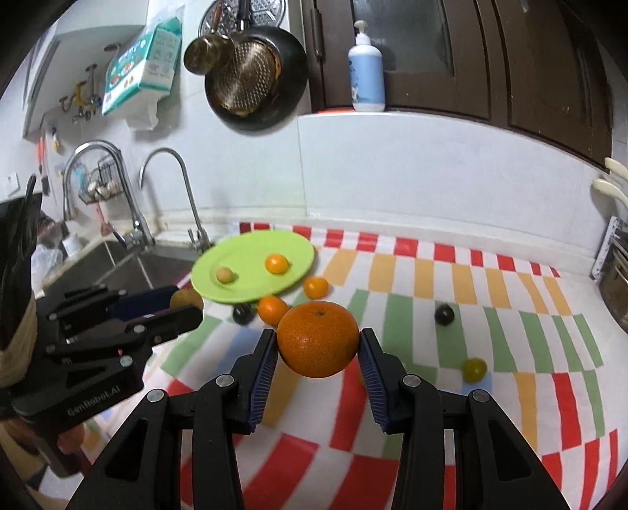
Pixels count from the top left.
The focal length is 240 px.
### Making a collage where they overlap and the real depth order is kept, which of the big orange at x=317, y=333 or the dark round fruit at x=443, y=316 goes in front?
the big orange

### Suppose the picture is mirrored left-to-right. Is the dark round fruit at x=443, y=316 then to the left or right of the big orange at x=317, y=333?
left

### Would a robot that believes the big orange at x=317, y=333 is further right than the dark round fruit at x=443, y=316 in this view be mistaken?
yes

### To bring the camera into contact with one of the big orange at x=317, y=333 or the dark round fruit at x=443, y=316, which needs less travel?
the big orange

